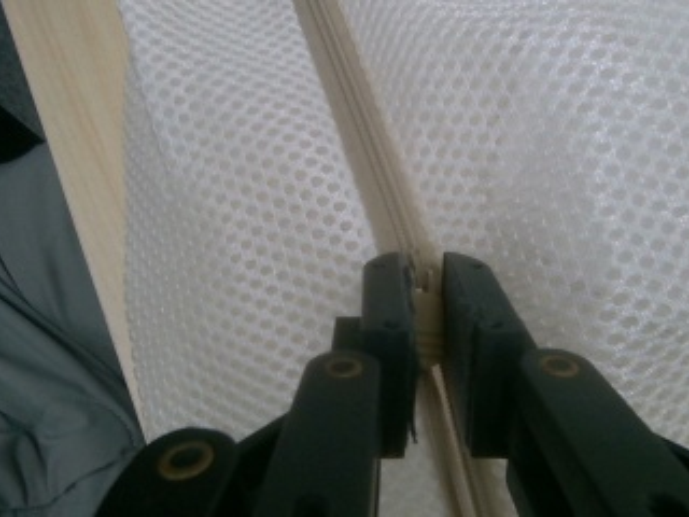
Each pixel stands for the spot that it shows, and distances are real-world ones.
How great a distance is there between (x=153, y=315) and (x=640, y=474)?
0.129 meters

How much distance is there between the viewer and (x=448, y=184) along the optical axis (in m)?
0.105

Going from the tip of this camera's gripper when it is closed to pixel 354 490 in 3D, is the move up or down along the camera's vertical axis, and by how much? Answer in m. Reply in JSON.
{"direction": "down", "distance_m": 0.018}

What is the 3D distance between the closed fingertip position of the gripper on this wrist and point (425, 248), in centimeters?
1.4

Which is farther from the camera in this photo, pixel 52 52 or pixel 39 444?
pixel 39 444

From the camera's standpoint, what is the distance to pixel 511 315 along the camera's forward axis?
0.073 meters

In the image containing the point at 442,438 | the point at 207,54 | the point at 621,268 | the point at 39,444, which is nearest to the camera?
the point at 442,438

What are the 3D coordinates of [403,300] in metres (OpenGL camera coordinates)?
(0.010, -0.007, -0.079)

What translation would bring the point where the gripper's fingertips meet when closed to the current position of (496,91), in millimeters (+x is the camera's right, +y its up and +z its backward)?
(23, 51, -9)

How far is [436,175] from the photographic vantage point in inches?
4.19

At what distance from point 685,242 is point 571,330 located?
41 mm

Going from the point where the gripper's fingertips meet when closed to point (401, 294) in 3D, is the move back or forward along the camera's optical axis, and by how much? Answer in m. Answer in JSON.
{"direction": "back", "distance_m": 0.031}

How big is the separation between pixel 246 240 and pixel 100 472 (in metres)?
0.154

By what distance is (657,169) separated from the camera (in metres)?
0.110

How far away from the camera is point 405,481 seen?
91mm

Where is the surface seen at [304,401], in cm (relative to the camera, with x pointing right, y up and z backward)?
(-0.5, -1.9, -6.1)

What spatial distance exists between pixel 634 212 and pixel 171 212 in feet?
0.388

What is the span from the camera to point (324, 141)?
4.45 inches

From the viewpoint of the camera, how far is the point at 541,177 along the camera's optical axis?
113mm

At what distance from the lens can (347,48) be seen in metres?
0.126

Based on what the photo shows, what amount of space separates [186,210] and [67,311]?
149 millimetres

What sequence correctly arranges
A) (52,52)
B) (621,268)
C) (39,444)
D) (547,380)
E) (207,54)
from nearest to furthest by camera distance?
(547,380)
(621,268)
(207,54)
(52,52)
(39,444)

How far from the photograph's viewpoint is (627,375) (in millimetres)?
97

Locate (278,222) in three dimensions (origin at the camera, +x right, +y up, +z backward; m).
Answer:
(-0.014, 0.008, -0.106)

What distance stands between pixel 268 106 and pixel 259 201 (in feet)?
0.093

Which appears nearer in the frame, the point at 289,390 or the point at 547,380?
the point at 547,380

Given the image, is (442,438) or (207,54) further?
(207,54)
